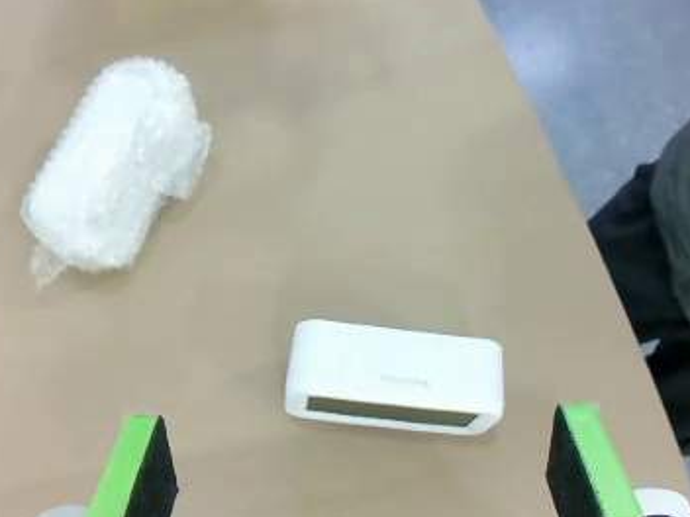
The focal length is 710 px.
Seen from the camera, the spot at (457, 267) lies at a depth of 0.545 m.
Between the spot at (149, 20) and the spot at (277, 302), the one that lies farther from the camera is the spot at (149, 20).
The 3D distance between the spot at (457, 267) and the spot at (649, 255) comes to 0.315 m.
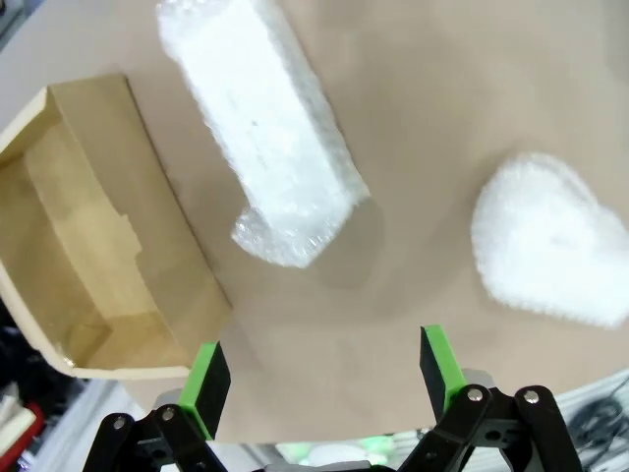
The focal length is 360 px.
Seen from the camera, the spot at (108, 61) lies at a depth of 0.244 m.
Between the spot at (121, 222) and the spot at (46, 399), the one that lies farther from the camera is the spot at (46, 399).
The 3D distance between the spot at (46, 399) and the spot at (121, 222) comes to 1.576 m.
